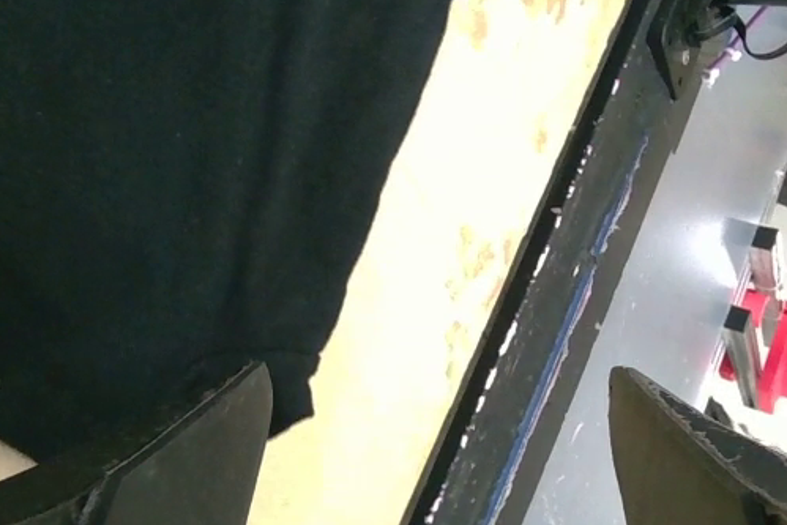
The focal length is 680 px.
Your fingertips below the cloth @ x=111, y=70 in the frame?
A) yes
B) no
A
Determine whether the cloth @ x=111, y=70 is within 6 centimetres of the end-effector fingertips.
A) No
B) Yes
A
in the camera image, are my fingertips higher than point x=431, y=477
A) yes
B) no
A
